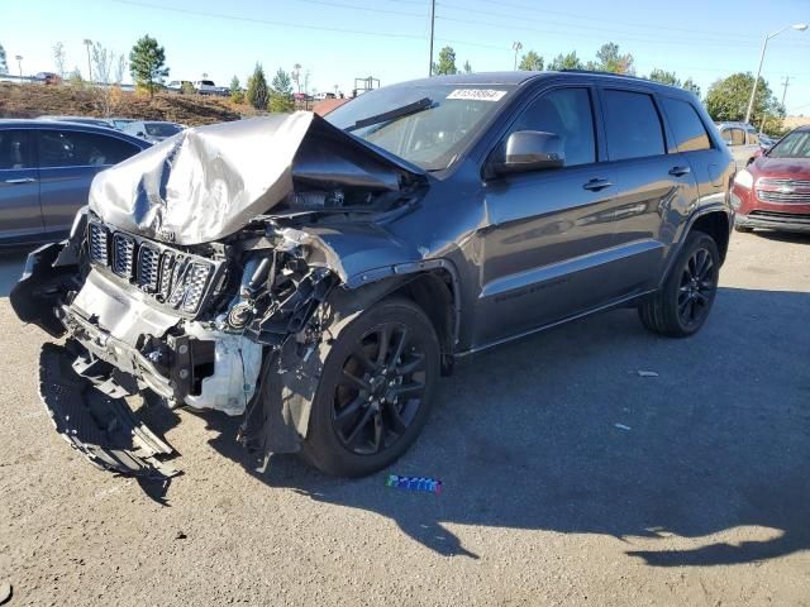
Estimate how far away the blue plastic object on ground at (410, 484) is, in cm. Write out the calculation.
Edges: (386, 481), (441, 486)
Physical size: about 27.9 cm
Size in the image = sqrt((441 - 386)^2 + (486 - 481)^2) = 55 px
Focal length: about 660 px
Distance from the camera = focal length * physical size / size in the image = 660 * 27.9 / 55 = 334.8 cm
